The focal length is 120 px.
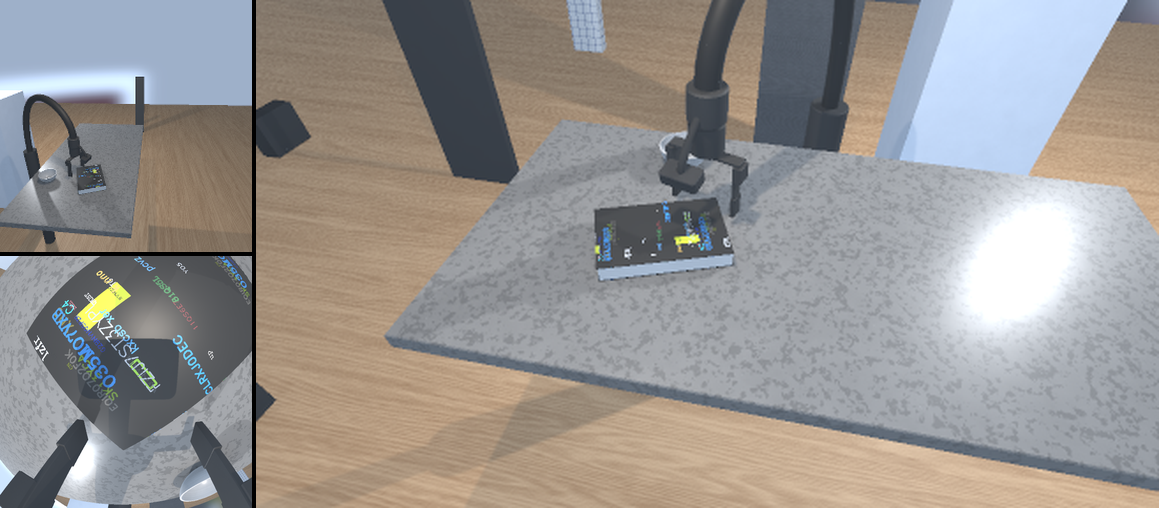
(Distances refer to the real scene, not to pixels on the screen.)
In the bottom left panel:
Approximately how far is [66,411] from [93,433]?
41mm

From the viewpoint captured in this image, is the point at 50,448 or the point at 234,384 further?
the point at 50,448

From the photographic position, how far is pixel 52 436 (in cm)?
14.8

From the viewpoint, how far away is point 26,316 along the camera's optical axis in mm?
107

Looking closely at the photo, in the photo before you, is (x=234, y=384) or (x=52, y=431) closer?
(x=234, y=384)

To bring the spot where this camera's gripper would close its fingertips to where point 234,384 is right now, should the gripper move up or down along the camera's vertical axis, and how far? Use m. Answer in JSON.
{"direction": "up", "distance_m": 0.047}

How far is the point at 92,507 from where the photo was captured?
0.580 meters

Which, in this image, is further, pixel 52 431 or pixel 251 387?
pixel 52 431

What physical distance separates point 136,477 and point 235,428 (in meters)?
0.170

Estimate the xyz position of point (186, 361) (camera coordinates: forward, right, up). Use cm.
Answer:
(7.7, 4.2, 1.4)

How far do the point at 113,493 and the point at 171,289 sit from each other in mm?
325

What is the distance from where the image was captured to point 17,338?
0.116 meters

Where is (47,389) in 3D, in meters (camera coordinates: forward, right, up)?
(0.127, -0.097, -0.008)

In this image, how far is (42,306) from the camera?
102 millimetres

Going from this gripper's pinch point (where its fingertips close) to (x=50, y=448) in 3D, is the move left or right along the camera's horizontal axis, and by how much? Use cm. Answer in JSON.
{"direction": "left", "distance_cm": 14.5}

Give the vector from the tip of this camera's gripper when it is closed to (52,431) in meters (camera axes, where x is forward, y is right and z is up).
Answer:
(0.038, -0.121, -0.021)

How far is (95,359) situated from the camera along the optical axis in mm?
83

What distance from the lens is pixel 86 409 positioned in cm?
9.5

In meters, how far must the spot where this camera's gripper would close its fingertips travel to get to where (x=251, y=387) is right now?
0.157

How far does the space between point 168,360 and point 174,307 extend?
0.038m

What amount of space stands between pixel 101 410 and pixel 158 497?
26.2 cm

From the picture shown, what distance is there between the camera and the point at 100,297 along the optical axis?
2.82 inches

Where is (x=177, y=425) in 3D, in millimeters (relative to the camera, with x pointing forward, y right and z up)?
(121, 56, -49)

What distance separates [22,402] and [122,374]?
174 mm

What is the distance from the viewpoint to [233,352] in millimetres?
69
